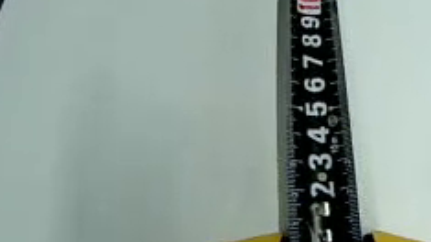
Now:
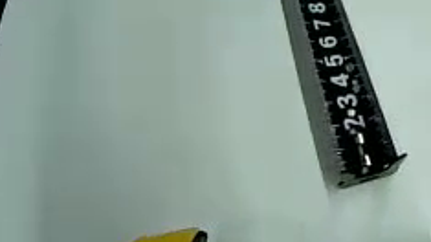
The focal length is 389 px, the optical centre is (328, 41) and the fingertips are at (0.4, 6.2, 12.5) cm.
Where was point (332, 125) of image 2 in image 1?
[295, 161]
